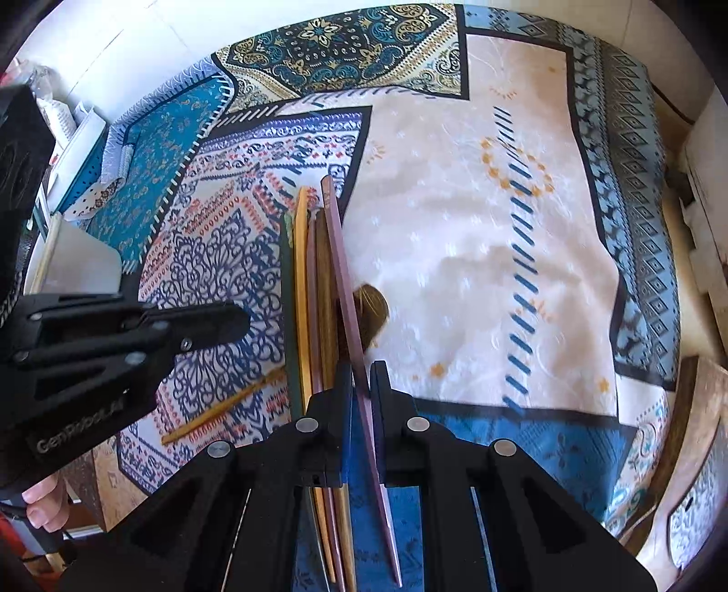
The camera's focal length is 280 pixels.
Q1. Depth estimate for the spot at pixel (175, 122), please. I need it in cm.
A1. About 25.4 cm.

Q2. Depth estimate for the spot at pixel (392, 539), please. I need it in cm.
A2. About 10.4 cm.

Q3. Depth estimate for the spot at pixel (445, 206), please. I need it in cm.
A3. About 14.2 cm.

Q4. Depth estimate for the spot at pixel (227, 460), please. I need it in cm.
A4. About 6.1 cm.

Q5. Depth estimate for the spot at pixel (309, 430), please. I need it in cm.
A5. About 7.5 cm.

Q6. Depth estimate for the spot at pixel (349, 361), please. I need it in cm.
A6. About 12.0 cm.

